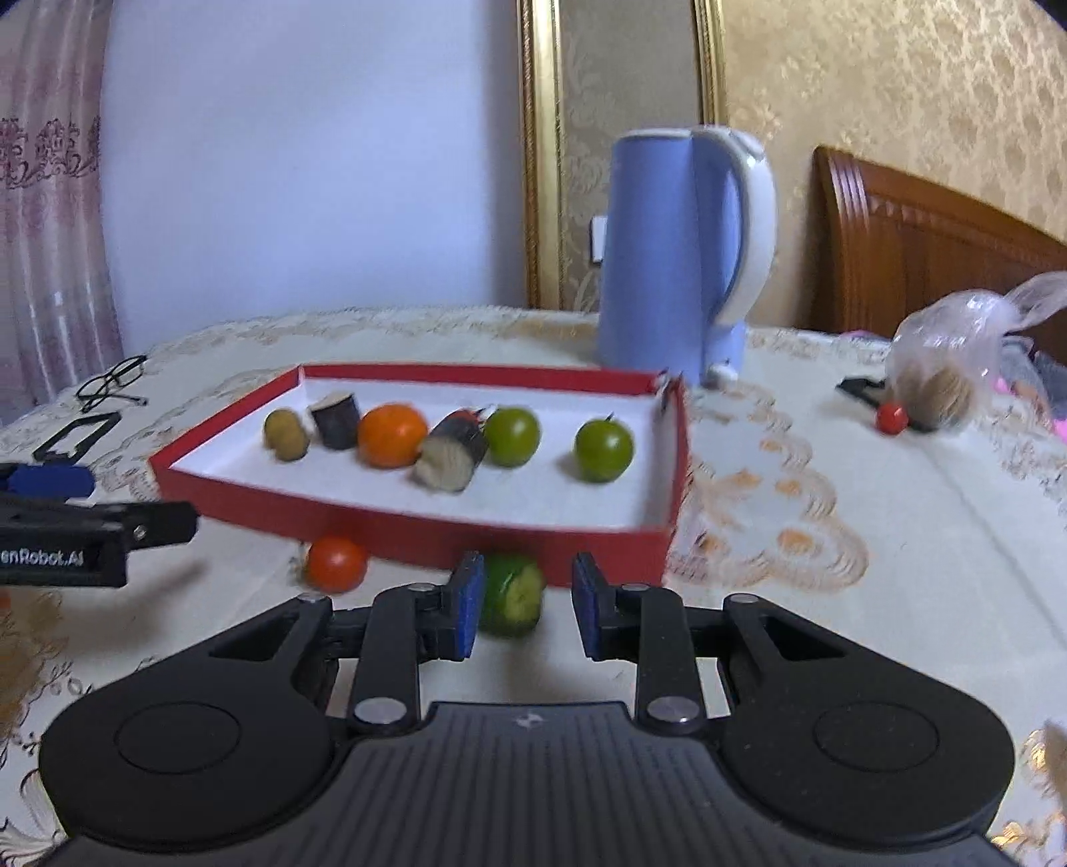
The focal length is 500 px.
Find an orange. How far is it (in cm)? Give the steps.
Pixel: (394, 431)
Edge pixels: (393, 403), (393, 468)
Size in the image = 468 - 403 = 65 px
Actual size ≈ 4.0 cm
Distance = focal length × actual size / size in the image = 500 × 4.0 / 65 = 30.8 cm
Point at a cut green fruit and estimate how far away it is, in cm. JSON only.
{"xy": [509, 606], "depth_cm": 17.3}
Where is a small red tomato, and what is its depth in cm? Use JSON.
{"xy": [335, 567], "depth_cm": 19.9}
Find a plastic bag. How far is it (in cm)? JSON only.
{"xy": [942, 365], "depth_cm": 29.1}
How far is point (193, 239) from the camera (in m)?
0.995
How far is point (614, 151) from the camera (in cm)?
40.7
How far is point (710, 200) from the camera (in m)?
0.365
